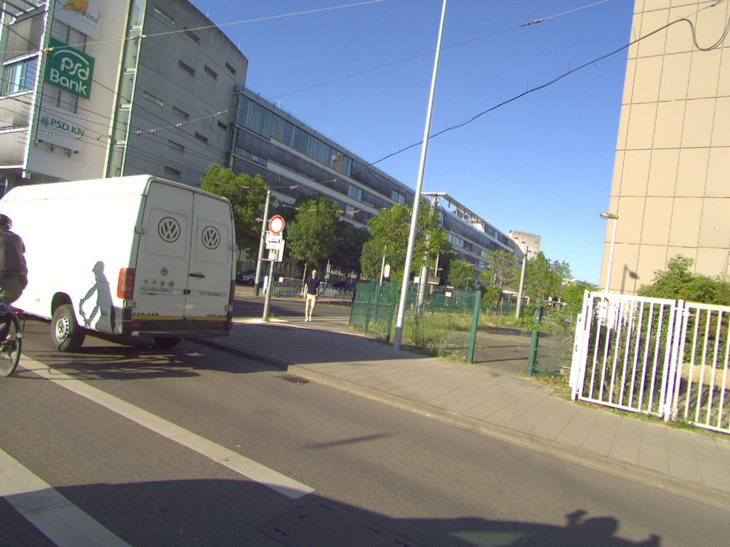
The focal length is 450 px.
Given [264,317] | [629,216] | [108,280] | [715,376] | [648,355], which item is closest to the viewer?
[108,280]

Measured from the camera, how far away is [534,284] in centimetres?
4270

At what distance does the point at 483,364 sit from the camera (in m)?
10.9

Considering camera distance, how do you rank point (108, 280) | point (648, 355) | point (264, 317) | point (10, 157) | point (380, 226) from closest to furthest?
point (108, 280), point (648, 355), point (264, 317), point (380, 226), point (10, 157)

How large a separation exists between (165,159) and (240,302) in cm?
4133

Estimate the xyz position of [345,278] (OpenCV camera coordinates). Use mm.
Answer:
(-3217, 853, 75472)

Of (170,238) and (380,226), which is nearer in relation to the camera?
(170,238)

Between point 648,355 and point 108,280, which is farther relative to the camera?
point 648,355

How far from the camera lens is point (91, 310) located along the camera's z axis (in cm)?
625

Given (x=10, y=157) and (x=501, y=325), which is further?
(x=10, y=157)

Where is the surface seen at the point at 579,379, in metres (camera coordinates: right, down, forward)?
(4.04, 1.92, 8.37)

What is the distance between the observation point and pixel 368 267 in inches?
1940

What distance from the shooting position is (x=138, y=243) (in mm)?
5875

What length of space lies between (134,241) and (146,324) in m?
1.06

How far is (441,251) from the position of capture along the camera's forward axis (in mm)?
17848

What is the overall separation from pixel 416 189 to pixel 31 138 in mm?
40141

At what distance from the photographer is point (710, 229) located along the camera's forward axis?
20.9 meters

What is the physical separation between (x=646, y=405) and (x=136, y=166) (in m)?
42.9

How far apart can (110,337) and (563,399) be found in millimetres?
7485

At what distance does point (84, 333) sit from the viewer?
6.42 m

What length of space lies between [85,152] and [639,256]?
44923mm

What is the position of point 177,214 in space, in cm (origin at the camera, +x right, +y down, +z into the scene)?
(-259, -78, 626)

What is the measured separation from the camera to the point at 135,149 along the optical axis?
133 feet
